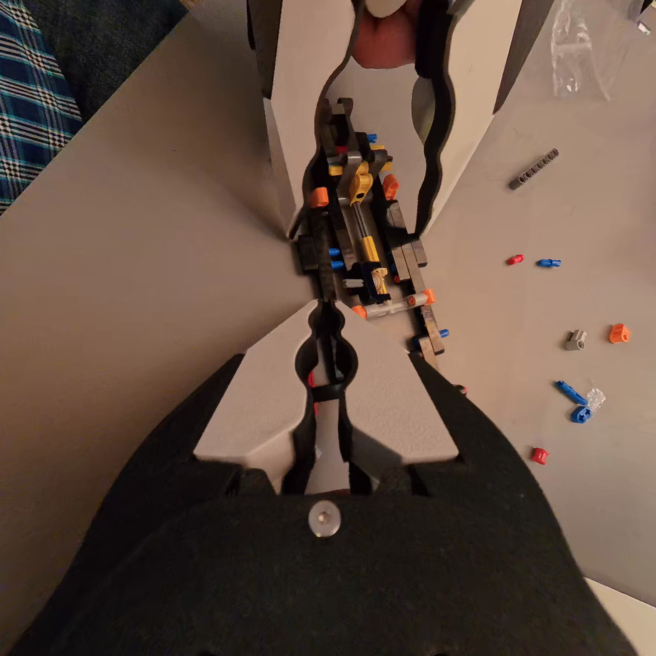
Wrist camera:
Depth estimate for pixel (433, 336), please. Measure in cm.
17.0cm
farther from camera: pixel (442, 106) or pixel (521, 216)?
pixel (521, 216)
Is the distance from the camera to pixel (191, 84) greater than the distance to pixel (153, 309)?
yes
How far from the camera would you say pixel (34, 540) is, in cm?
11.6cm
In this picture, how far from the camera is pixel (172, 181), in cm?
15.4cm
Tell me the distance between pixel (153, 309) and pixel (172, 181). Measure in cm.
7.3cm
